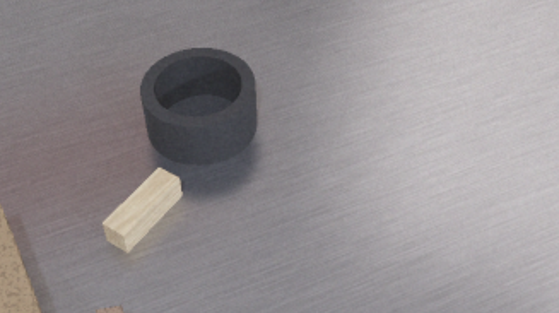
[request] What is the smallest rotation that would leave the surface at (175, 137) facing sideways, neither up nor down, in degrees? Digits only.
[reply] 0
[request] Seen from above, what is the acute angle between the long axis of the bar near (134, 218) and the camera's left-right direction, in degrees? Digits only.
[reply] 56
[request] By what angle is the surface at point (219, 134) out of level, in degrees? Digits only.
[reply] 90
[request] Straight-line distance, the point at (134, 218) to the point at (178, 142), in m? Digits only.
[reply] 0.081
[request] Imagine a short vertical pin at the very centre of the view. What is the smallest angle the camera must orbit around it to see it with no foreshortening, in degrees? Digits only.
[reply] 48
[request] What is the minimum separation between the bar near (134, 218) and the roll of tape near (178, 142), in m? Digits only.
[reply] 0.027
